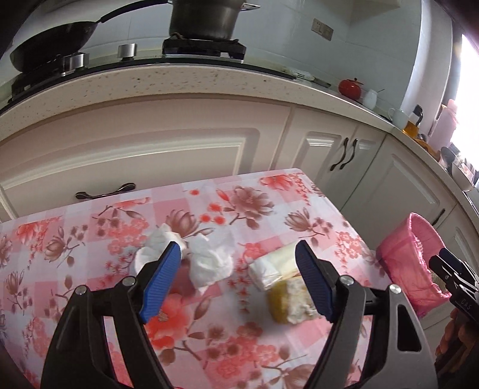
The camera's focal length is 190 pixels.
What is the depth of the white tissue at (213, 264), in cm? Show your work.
True size ≈ 4.7 cm
Edges: (190, 264), (233, 264)
Apparent size = 233 - 190 = 43 px
Distance = focal length × true size / apparent size = 190 × 4.7 / 43 = 20.8 cm
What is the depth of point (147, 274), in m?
0.081
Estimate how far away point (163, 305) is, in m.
0.172
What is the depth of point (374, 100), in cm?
66.0
